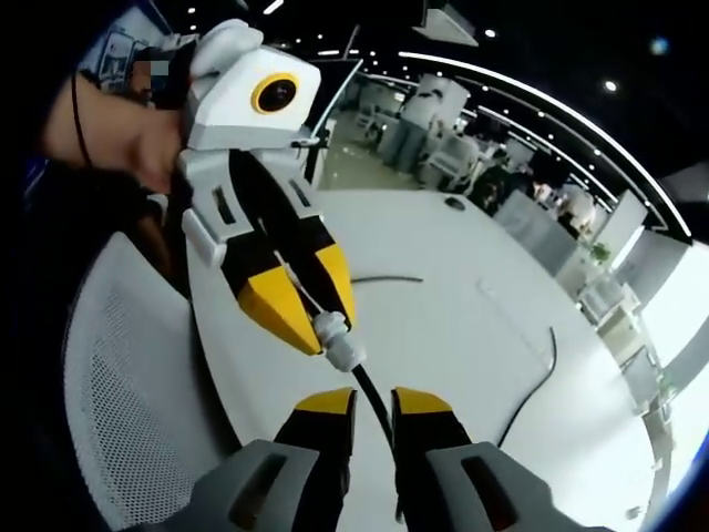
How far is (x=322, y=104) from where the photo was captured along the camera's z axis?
1.463 feet

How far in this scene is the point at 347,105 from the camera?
13.471 feet

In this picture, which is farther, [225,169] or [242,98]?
[225,169]

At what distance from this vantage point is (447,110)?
134.36 inches

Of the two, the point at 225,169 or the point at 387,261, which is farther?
the point at 387,261

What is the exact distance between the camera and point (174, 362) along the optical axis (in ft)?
0.655

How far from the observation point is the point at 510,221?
0.953 meters

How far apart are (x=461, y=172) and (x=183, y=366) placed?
10.185 ft

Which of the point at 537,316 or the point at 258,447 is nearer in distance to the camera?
the point at 258,447

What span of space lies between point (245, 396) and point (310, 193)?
232 mm

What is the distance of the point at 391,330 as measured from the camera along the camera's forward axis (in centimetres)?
36.0

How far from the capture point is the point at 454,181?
8.561 feet

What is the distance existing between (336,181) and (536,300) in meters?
2.316

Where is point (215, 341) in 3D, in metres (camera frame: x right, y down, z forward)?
(-0.194, 0.086, 0.251)

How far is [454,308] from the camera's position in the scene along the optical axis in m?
0.444

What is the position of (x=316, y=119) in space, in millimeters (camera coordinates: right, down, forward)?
(-116, -375, 463)

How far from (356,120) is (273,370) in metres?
4.871

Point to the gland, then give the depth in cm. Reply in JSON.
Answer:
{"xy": [335, 337], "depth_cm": 11.6}

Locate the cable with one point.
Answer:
(367, 385)
